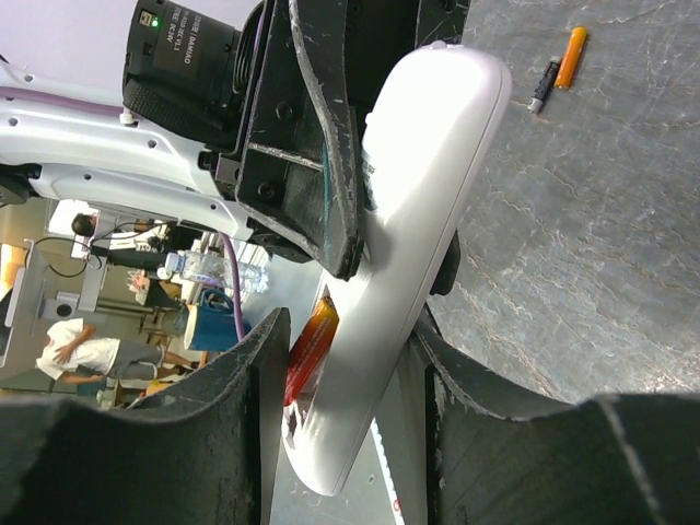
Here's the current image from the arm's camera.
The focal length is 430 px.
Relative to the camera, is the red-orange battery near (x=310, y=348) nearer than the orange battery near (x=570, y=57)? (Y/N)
Y

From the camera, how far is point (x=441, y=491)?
0.076 m

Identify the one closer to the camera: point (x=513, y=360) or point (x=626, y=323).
point (x=626, y=323)

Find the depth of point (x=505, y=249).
0.336 m

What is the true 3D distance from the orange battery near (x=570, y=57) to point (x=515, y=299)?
0.183 m

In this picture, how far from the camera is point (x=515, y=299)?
0.317 m

